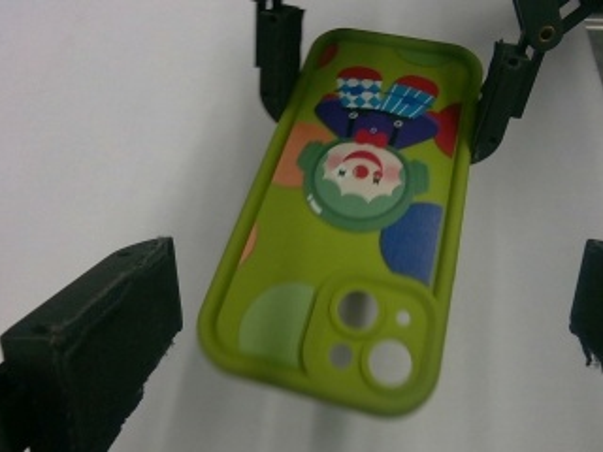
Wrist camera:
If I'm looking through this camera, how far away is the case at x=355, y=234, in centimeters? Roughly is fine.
The camera is 14 centimeters from the case at x=355, y=234.

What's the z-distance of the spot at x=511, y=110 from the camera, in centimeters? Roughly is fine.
Somewhere near 14 centimeters.

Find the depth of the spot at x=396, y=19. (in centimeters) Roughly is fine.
Looks like 31 centimeters.

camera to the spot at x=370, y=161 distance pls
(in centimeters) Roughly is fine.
I'd say 15 centimeters.

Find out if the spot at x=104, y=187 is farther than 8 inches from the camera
yes

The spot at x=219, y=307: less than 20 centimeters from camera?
yes

